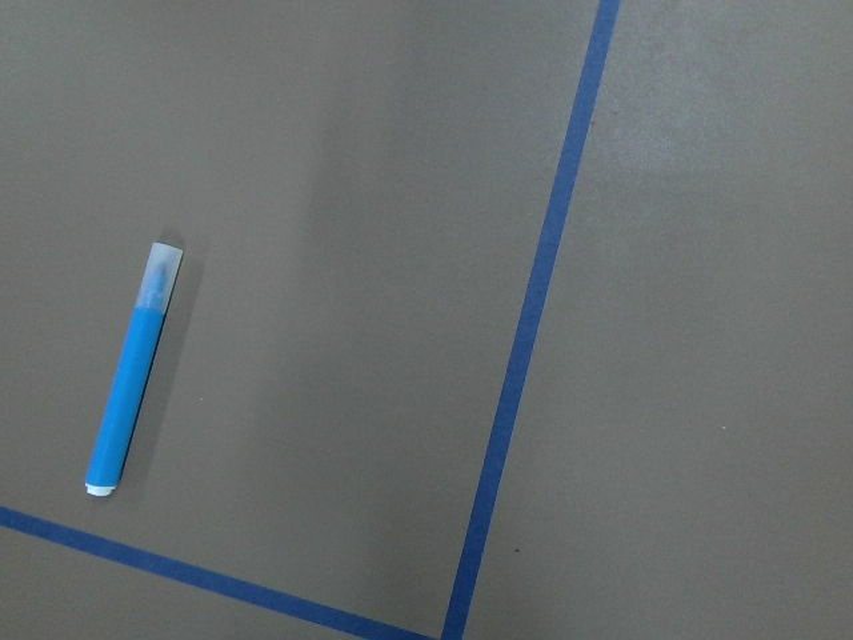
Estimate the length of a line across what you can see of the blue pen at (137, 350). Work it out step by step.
Actual size: about 13.2 cm
Opposite edges: (98, 495), (167, 246)
Apparent size = sqrt((167 - 98)^2 + (495 - 246)^2) = 258 px
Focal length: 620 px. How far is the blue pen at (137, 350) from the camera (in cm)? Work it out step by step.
Distance from the camera = focal length * actual size / apparent size = 620 * 13.2 / 258 = 31.7 cm
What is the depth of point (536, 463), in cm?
30.1
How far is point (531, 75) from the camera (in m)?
0.32
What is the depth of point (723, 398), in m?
0.29
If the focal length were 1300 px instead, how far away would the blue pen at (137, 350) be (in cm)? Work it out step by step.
Distance from the camera = focal length * actual size / apparent size = 1300 * 13.2 / 258 = 66.5 cm
